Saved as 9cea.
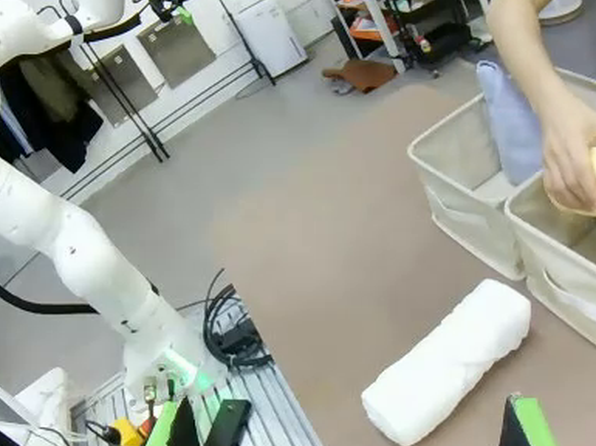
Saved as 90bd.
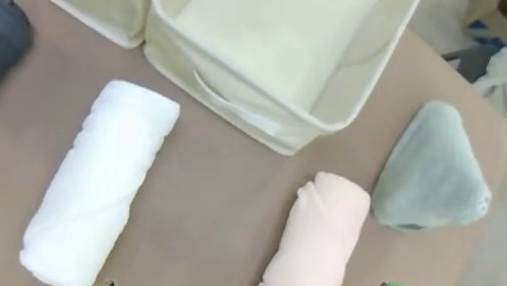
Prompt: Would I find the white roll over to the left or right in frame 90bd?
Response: Left.

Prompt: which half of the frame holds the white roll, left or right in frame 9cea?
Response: Right.

